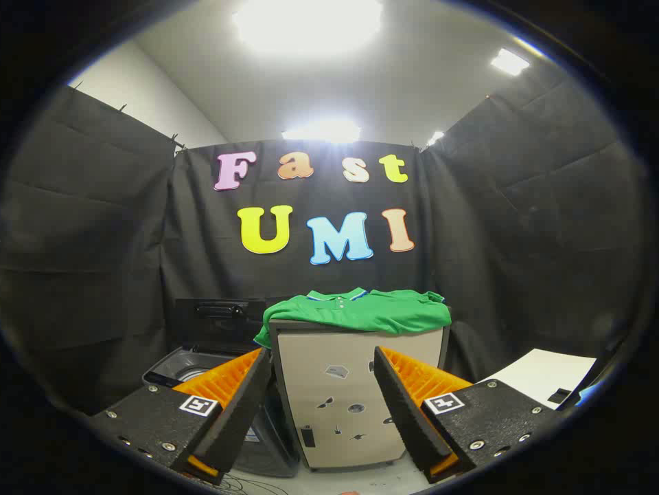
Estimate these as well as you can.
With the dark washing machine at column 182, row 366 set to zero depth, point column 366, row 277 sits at sixty-seven centimetres.
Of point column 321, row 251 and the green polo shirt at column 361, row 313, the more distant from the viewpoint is point column 321, row 251.
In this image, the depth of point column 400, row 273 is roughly one hundred twenty centimetres.
